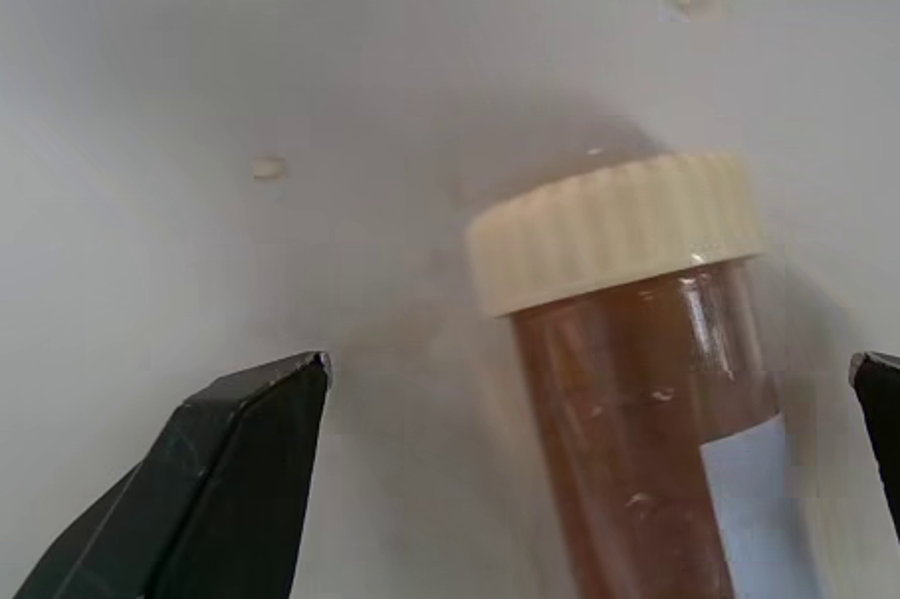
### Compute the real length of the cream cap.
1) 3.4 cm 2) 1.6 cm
1

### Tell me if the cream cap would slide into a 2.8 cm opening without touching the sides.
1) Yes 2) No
1

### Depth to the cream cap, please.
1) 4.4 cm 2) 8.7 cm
2

